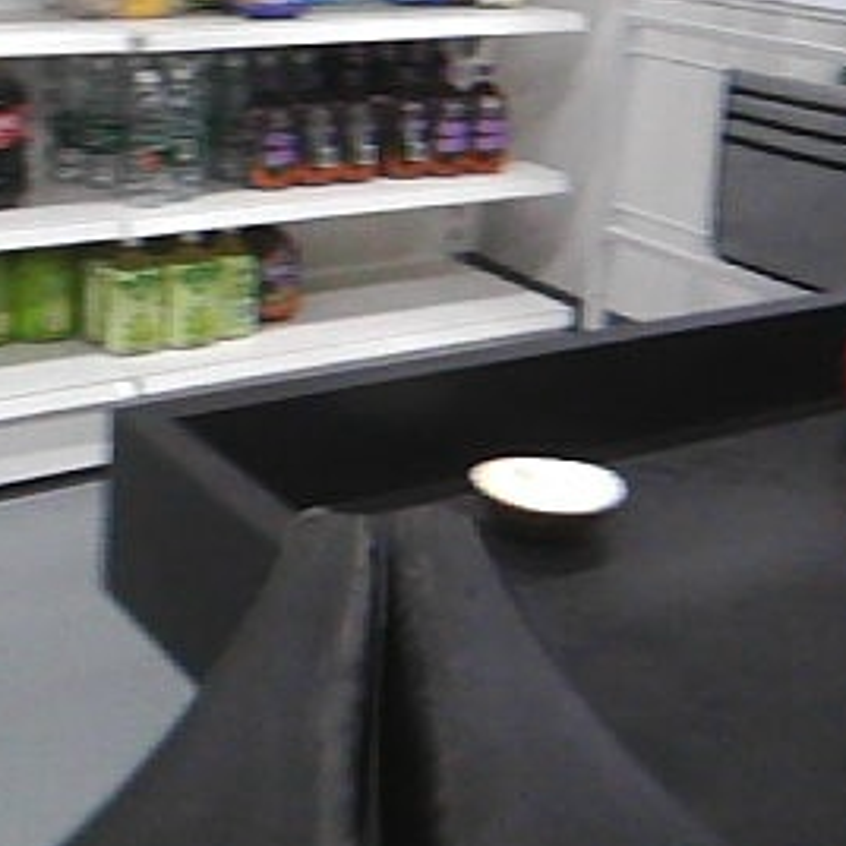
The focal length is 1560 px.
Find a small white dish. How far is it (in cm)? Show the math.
Location: (547, 490)
Opposite edges: (478, 490), (626, 490)
Size in pixels = 626 - 478 = 148 px
Actual size ≈ 8.0 cm
Distance from the camera = focal length · actual size / size in pixels = 1560 · 8.0 / 148 = 84.3 cm
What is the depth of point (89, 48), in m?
2.480
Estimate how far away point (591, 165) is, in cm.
305.9
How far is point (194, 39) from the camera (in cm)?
253.9
